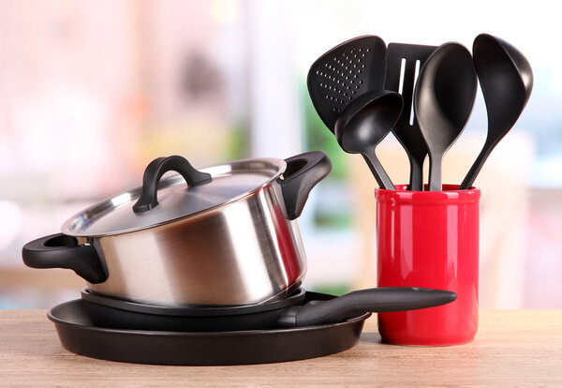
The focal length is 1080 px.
Longest visible extent of the red ceramic utensil holder at pixel (429,261)? No need to be exact.
14 cm.
The length of the pot lid at pixel (173,196) is what? No need to be exact.
22 cm.
Longest visible extent of the stainless steel pot at pixel (194,232)? No need to be exact.
29 cm.
What's the range from the camera to the pot lid at pixel (173,196)? No need to be exact.
102 cm.
Judging by the image, how wide do you think the red ceramic utensil holder at pixel (429,261) is? No need to be exact.
9 cm.
